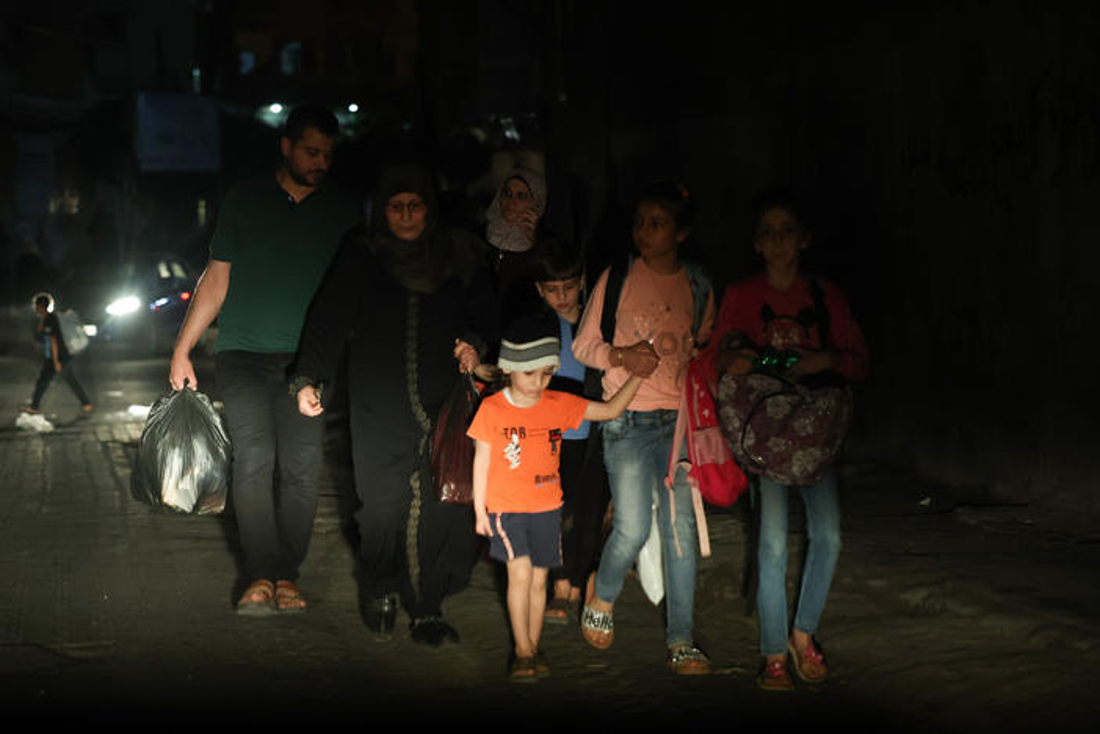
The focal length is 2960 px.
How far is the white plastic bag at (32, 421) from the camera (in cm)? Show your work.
Edges: (15, 421), (53, 425)
Physical size ~ 38.0 cm
Size in pixels = sqrt((53 - 15)**2 + (425 - 421)**2) = 38 px
Depth = focal length * physical size / size in pixels = 2960 * 38.0 / 38 = 2960.0 cm
